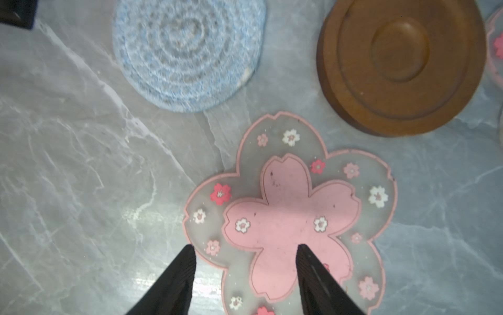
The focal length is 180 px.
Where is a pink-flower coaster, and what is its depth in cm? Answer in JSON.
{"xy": [291, 218], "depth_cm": 13.2}
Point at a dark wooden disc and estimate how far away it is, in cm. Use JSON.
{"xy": [403, 62], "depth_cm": 12.3}
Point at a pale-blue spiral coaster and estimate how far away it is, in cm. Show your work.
Pixel: (187, 52)
Edge pixels: (115, 56), (260, 56)
Apparent size = 260 - 115 = 145 px
Physical size ≈ 10.2 cm
Depth = focal length · physical size / apparent size = 180 · 10.2 / 145 = 12.7 cm
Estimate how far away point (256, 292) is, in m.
0.132
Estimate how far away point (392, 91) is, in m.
0.122
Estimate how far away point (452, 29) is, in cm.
12.0
